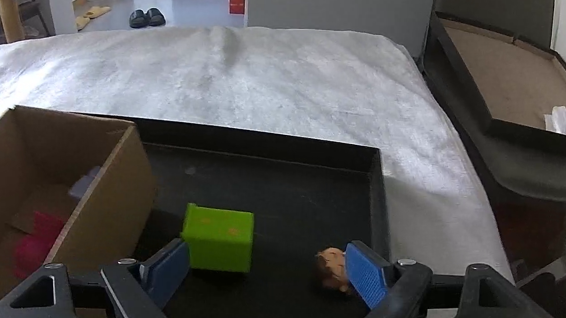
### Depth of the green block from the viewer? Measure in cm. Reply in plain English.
Looks like 21.0 centimeters.

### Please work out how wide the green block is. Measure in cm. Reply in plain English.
I'd say 4.6 centimeters.

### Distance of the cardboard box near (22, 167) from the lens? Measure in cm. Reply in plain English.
25.2 centimeters from the camera.

